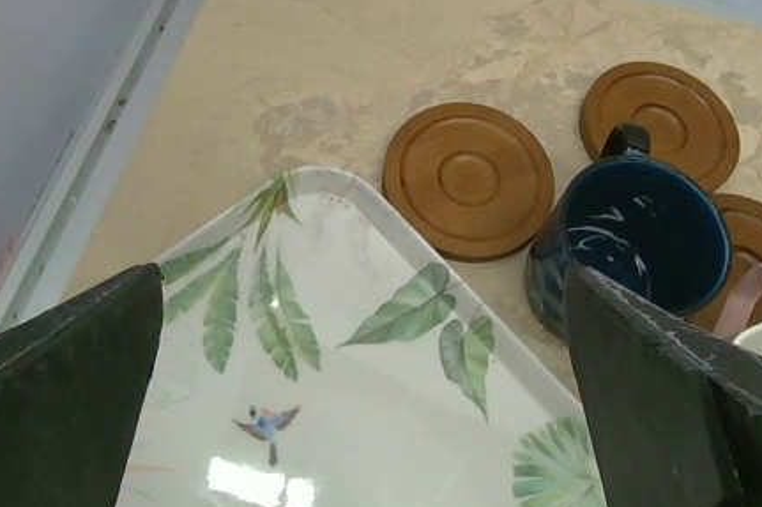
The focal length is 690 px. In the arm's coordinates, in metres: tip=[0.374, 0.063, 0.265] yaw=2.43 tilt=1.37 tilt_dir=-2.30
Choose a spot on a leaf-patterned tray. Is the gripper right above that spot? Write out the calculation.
Leaf-patterned tray: at (349, 428)
Where the gripper would land: (335, 450)
Gap right in the image ≈ 0.006 m
Gap up in the image ≈ 0.011 m
Image right, in the arm's axes = (cos(yaw), sin(yaw)) = (cos(2.43), sin(2.43)) = (-0.757, 0.653)
Image up, in the arm's axes = (-sin(yaw), cos(yaw)) = (-0.653, -0.757)
Move = gap right × image right + gap up × image up = 0.006 × (-0.757, 0.653) + 0.011 × (-0.653, -0.757) = (-0.012, -0.004) m
Target = tip + move = (0.374, 0.063) + (-0.012, -0.004) = (0.362, 0.059) m
Distance to move = √((-0.012)² + (-0.004)²) = 0.013 m
Lined up (within 0.02 m)? 0.013 < 0.02, so yes
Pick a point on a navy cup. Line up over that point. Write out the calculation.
Navy cup: at (632, 219)
Where the gripper would land: (335, 450)
Gap right in the image ≈ 0.162 m
Gap up in the image ≈ 0.118 m
Image right, in the arm's axes = (cos(yaw), sin(yaw)) = (cos(2.43), sin(2.43)) = (-0.757, 0.653)
Image up, in the arm's axes = (-sin(yaw), cos(yaw)) = (-0.653, -0.757)
Move = gap right × image right + gap up × image up = 0.162 × (-0.757, 0.653) + 0.118 × (-0.653, -0.757) = (-0.200, 0.016) m
Target = tip + move = (0.374, 0.063) + (-0.200, 0.016) = (0.174, 0.079) m
Distance to move = √((-0.200)² + 0.016²) = 0.201 m
Lined up before the move (within 0.02 m)? 0.201 ≥ 0.02, so no
